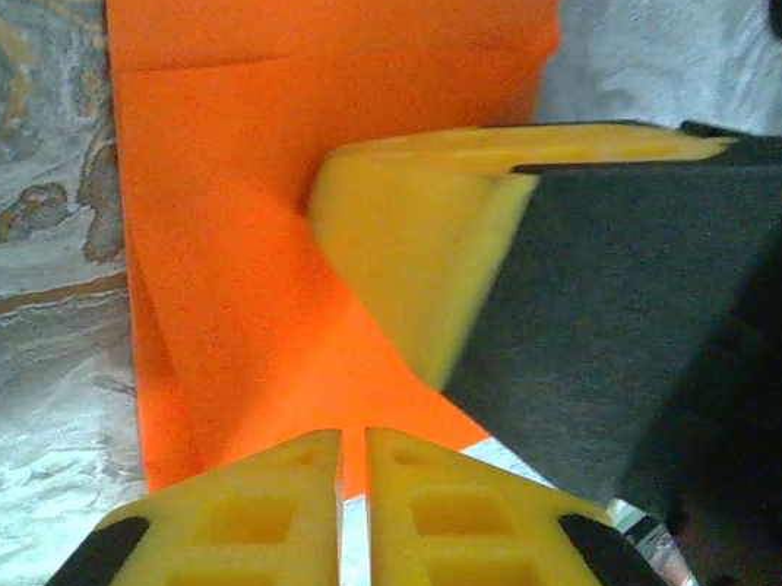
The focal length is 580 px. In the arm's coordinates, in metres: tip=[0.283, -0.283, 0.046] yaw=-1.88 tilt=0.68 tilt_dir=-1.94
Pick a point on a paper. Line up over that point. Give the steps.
Paper: at (309, 38)
Going straight down, the gripper lands at: (258, 366)
Offset right in the picture ≈ 0.014 m
Offset up in the picture ≈ 0.061 m
Picture right, in the arm's axes = (cos(yaw), sin(yaw)) = (cos(-1.88), sin(-1.88)) = (-0.304, -0.953)
Picture up, in the arm's axes = (-sin(yaw), cos(yaw)) = (0.953, -0.304)
Move = offset right · picture right + offset up · picture up = 0.014 · (-0.304, -0.953) + 0.061 · (0.953, -0.304) = (0.054, -0.032) m
Target = tip + move = (0.283, -0.283) + (0.054, -0.032) = (0.337, -0.315) m
Length of the move = √(0.054² + (-0.032)²) = 0.063 m
Already lined up (within 0.02 m)? 0.063 ≥ 0.02, so no
